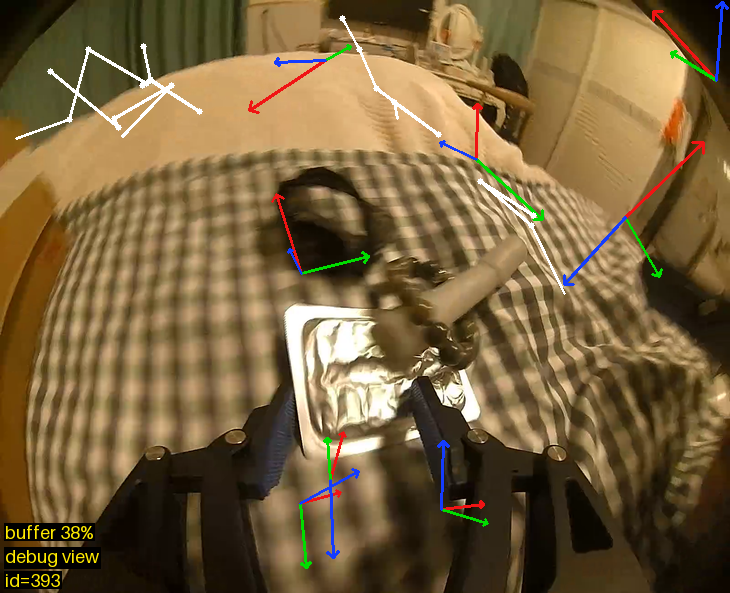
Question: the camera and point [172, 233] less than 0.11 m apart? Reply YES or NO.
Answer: NO.

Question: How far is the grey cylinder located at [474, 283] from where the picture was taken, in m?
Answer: Approx. 0.144 m.

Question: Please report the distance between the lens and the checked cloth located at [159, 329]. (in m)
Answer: Approx. 0.126 m.

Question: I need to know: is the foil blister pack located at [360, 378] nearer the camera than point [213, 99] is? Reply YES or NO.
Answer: YES.

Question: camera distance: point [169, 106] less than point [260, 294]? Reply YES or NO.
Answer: NO.

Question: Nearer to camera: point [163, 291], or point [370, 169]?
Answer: Point [163, 291].

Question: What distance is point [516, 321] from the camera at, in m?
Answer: Approx. 0.162 m.

